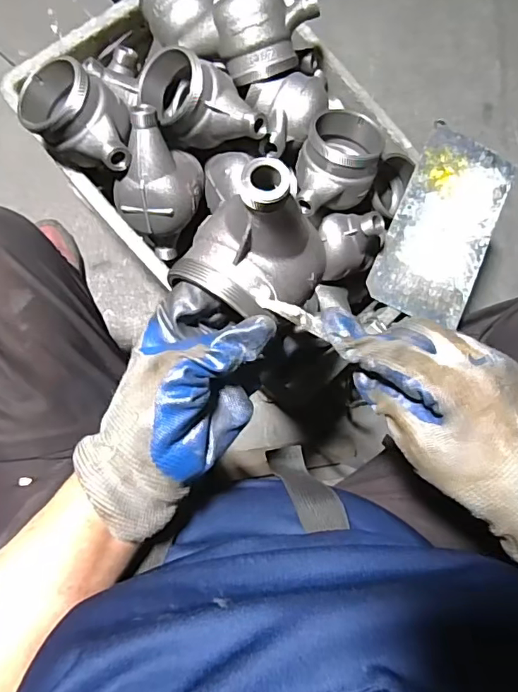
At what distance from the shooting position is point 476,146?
0.58 m

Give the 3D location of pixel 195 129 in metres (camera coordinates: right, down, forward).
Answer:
(-0.062, -0.219, 0.505)

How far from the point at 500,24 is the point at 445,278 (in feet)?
2.13

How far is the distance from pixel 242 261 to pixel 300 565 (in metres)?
0.17

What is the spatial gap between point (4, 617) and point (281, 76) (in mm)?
514

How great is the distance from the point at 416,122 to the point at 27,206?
66.8cm

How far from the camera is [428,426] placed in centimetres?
26.1

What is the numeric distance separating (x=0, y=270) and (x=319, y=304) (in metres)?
0.33

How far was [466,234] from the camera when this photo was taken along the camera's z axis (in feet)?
1.91

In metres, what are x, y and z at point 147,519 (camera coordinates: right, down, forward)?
(-0.062, 0.099, 0.300)

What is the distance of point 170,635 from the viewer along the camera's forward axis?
0.21m

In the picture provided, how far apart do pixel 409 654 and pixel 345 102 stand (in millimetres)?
585

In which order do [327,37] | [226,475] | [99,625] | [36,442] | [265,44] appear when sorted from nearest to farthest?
[99,625] < [36,442] < [265,44] < [226,475] < [327,37]

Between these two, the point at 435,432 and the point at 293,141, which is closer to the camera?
the point at 435,432

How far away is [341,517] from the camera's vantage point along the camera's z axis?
0.34 m

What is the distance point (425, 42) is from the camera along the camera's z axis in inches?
35.51

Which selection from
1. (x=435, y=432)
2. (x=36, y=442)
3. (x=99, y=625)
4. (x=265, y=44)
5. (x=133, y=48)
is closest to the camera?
(x=99, y=625)

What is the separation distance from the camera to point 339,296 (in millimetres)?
588

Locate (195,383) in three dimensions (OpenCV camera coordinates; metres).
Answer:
(-0.034, 0.020, 0.282)

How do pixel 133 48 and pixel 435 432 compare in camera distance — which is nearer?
pixel 435 432

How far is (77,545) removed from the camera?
0.29 metres

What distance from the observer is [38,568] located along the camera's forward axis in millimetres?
288

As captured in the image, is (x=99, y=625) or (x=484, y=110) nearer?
(x=99, y=625)
